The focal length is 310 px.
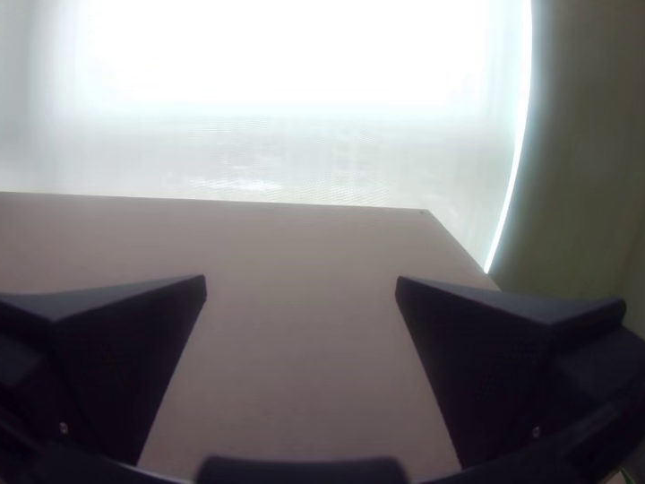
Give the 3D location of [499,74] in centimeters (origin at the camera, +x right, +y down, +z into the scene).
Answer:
(44.3, -38.8, 57.8)

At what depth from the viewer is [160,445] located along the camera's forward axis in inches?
6.00

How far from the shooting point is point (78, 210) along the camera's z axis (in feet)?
1.484

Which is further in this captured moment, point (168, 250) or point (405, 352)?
point (168, 250)

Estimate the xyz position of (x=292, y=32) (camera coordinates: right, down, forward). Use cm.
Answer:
(-5.7, -42.8, 52.6)

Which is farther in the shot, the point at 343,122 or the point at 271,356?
the point at 343,122

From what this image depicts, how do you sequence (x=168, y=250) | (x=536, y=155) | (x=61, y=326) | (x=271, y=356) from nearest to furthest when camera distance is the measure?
(x=61, y=326) → (x=271, y=356) → (x=168, y=250) → (x=536, y=155)

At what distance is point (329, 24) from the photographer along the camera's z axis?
0.523 meters

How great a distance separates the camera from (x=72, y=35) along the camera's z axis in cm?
44.7

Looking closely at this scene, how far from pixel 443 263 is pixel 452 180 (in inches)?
14.75

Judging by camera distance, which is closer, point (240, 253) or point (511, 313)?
point (511, 313)

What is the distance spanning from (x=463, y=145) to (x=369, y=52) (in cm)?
31.1

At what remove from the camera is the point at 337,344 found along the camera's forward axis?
0.266 meters

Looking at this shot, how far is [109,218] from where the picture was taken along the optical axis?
0.439m

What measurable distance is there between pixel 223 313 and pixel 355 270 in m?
0.168

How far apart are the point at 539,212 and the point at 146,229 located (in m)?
0.842

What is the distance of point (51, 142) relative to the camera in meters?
0.566

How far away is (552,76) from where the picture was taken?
0.515 meters

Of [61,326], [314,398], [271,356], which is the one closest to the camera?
[61,326]

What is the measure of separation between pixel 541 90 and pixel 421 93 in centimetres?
34.5

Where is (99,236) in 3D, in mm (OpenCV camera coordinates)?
(-337, 1, 381)

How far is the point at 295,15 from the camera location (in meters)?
0.509

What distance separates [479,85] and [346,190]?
0.417 m
